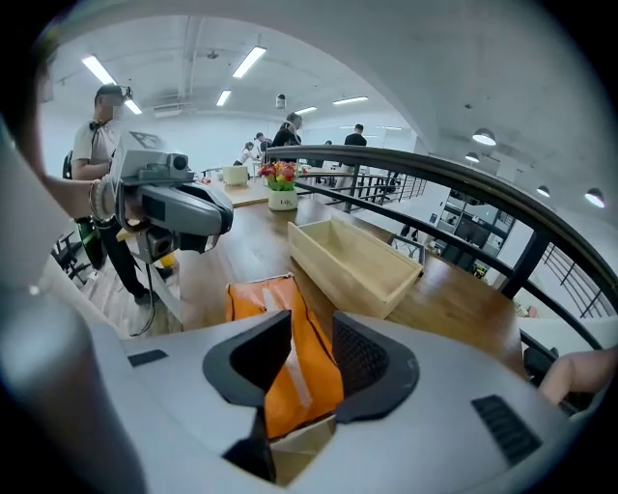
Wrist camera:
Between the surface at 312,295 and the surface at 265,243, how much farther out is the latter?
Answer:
about 11.0 centimeters
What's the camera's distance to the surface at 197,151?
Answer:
about 294.3 centimeters
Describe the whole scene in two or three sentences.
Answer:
A gripper with dark jaws is at an orange fabric item with a pale stripe, next to an open wooden box and a pot of colorful flowers on a wooden table. Another grey gripper device is held up on the left, near a standing person wearing something on their head. Behind the table are a dark railing, several other people and a bright white room with ceiling lights.
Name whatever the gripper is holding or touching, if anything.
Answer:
An orange fabric item with a pale stripe
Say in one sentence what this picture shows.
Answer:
A fisheye view from a gripper shows an orange fabric item between its jaws at a wooden table with an open wooden box and a flower pot, in a bright room with people in the background.
